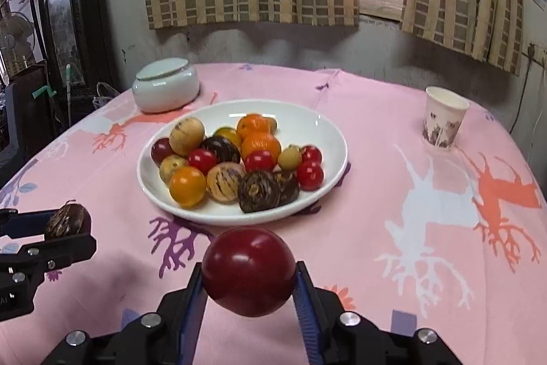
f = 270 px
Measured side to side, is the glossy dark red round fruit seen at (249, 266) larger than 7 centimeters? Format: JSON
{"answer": false}
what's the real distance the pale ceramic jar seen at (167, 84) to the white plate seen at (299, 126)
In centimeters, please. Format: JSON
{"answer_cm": 26.0}
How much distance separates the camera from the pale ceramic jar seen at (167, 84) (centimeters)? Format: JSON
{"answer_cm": 44.2}
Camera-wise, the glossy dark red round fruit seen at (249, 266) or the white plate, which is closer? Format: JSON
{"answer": "glossy dark red round fruit"}
